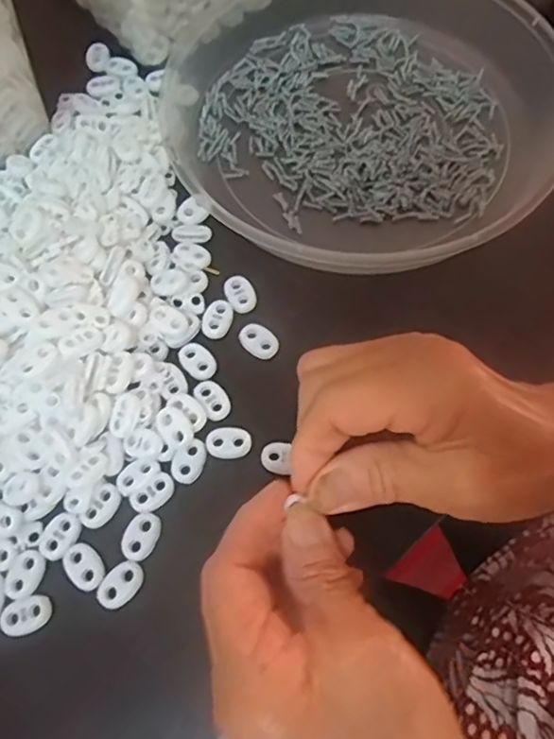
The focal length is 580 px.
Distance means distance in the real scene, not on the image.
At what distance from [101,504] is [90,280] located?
11.5 cm

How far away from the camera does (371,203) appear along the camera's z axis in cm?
34.5

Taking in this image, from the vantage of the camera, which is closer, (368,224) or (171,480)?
(171,480)

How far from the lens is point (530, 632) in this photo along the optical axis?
299 millimetres

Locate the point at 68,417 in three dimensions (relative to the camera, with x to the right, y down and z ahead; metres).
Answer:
(-0.101, 0.023, 0.284)

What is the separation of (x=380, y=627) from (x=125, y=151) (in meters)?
0.294

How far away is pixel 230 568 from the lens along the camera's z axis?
19.8cm

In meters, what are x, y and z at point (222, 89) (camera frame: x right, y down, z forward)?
(-0.036, -0.185, 0.386)

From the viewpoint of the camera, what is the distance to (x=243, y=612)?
188 mm

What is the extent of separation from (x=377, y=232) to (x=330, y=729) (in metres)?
0.255

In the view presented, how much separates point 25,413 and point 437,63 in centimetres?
33.6

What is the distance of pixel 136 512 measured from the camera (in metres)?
0.282

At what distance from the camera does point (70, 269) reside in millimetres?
306

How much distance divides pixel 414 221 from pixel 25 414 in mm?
237

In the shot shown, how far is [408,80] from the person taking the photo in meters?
0.382

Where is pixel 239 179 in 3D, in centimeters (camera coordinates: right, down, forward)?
(-2.3, -11.7, 35.8)

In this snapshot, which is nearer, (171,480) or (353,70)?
(171,480)

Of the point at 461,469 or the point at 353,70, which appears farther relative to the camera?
the point at 353,70

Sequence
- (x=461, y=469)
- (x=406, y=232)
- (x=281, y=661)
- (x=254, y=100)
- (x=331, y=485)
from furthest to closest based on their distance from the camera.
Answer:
(x=254, y=100), (x=406, y=232), (x=331, y=485), (x=461, y=469), (x=281, y=661)

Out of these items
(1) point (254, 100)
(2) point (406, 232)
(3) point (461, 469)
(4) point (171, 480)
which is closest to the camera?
(3) point (461, 469)

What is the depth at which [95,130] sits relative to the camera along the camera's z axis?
36.4cm

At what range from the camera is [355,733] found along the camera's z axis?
17.7cm

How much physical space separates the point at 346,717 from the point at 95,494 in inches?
6.30
